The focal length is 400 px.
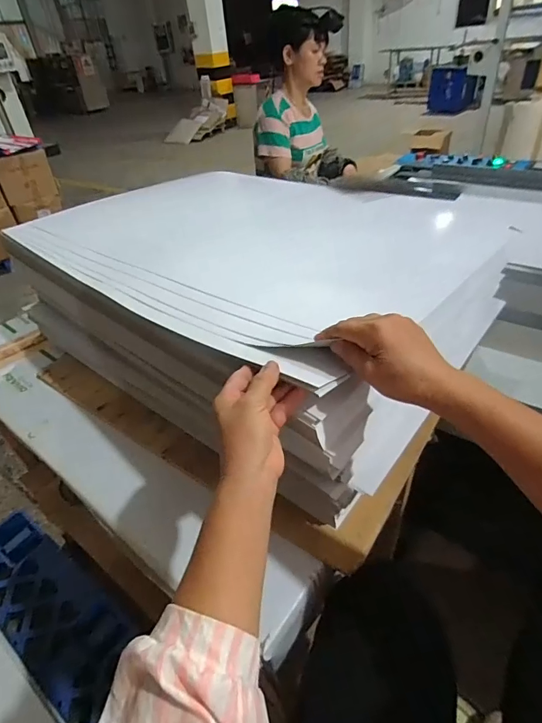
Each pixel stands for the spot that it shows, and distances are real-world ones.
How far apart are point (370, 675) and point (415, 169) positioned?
196.8 centimetres

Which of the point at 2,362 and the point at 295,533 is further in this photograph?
the point at 2,362

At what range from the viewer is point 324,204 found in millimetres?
886

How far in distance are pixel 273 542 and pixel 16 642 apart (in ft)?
3.44

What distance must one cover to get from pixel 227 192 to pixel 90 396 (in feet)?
1.81

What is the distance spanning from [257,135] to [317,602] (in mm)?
1492

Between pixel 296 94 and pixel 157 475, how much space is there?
1.44 meters

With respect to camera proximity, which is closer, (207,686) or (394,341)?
(207,686)

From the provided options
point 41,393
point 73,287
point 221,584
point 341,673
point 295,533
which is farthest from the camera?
point 41,393

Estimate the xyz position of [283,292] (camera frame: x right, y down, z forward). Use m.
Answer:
(0.031, -0.166, 0.974)

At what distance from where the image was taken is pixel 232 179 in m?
0.95

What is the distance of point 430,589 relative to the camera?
1.19 meters

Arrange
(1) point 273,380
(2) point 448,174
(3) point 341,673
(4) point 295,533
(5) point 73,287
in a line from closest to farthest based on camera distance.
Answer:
(1) point 273,380 < (3) point 341,673 < (4) point 295,533 < (5) point 73,287 < (2) point 448,174

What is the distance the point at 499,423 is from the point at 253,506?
0.21 meters

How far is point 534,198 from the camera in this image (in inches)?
60.85

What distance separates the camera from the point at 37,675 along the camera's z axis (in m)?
1.08

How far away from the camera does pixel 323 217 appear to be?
35.15 inches

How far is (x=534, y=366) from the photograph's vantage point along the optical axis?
30.26 inches

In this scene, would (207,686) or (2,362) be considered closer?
(207,686)

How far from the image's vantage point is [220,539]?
1.090ft

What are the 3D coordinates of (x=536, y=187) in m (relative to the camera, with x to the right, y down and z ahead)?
(1.051, -0.690, 1.586)

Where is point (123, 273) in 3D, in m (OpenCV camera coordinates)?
(-0.248, -0.149, 0.684)

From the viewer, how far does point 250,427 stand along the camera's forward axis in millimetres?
356
